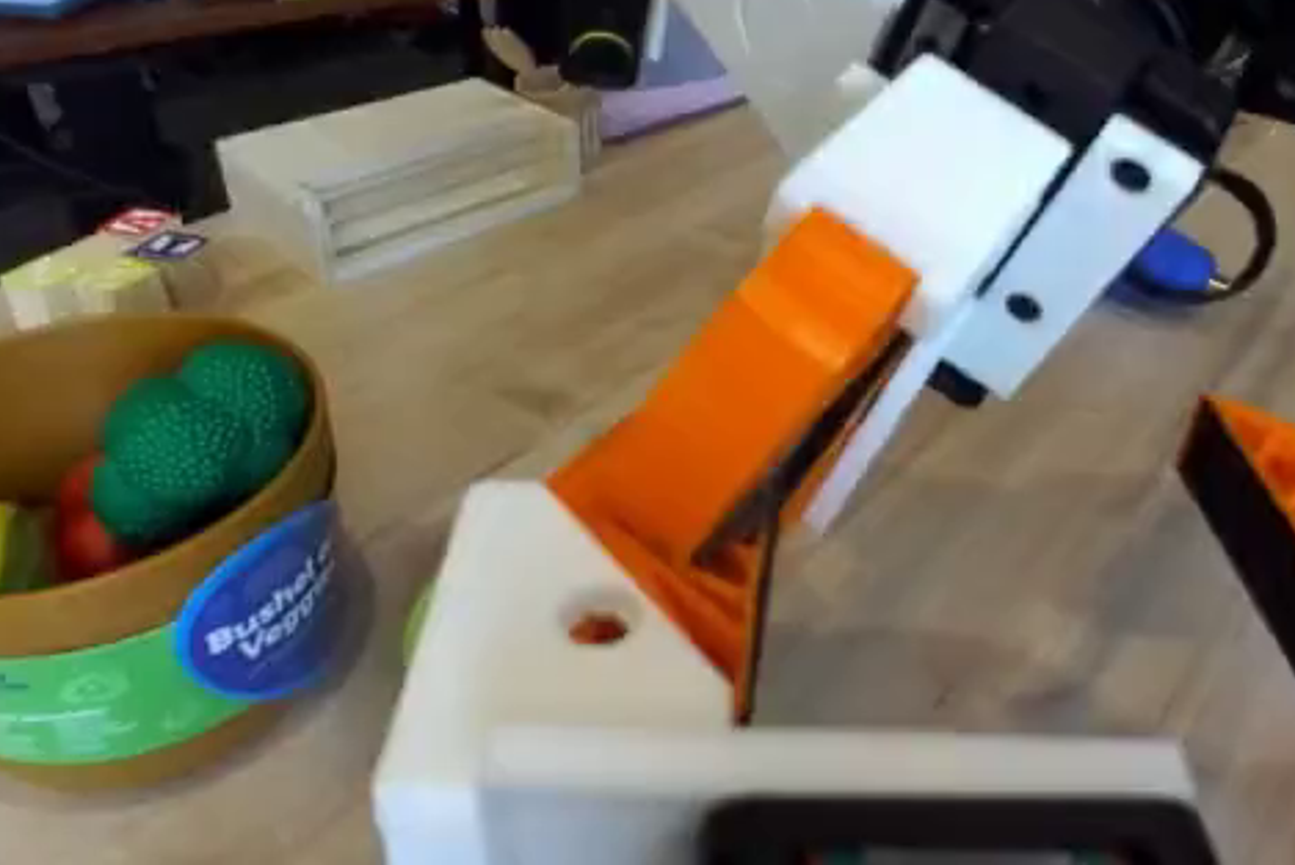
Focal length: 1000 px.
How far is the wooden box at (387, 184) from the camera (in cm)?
59.9
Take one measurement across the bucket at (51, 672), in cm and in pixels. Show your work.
Physical size ≈ 15.4 cm
Edges: (92, 319), (92, 789)
Apparent size = 789 − 319 = 470 px
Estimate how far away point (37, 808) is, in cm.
30.6
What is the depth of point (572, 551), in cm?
11.8
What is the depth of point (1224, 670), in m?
0.372
